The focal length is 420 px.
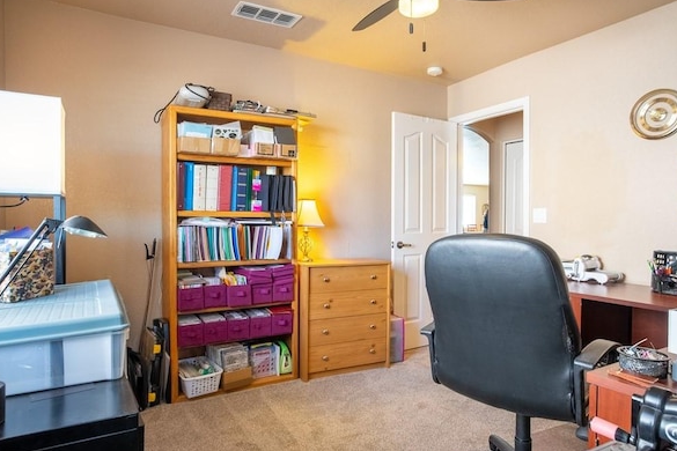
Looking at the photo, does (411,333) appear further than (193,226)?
Yes

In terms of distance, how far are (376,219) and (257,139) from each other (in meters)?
1.40

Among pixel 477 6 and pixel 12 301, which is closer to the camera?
pixel 12 301

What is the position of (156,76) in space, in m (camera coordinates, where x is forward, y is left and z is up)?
(2.96, 1.26, 1.03)

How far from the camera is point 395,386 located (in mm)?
2908

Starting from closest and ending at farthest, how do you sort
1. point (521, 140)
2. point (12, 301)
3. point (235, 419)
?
point (12, 301)
point (235, 419)
point (521, 140)

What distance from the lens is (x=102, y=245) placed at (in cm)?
280

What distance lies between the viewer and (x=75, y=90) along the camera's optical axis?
272cm

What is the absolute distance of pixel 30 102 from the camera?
165 centimetres

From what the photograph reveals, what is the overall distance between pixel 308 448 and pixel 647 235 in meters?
2.46

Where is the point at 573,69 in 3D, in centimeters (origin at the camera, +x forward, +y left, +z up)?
(315, -174, 115)

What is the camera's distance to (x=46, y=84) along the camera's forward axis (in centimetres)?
265

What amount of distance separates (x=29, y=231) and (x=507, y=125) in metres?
4.52

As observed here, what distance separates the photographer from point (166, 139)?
2.81m

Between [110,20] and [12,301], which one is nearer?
[12,301]

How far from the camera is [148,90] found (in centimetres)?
293

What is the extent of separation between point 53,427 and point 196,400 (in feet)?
6.69

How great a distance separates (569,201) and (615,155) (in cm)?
43

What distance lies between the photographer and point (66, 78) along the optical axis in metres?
2.70

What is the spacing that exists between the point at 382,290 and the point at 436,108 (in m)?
1.99

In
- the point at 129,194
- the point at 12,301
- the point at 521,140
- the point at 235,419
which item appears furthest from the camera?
the point at 521,140

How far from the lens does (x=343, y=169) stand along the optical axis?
368 centimetres

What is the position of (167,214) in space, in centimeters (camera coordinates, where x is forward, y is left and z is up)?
(279, 112, 7)
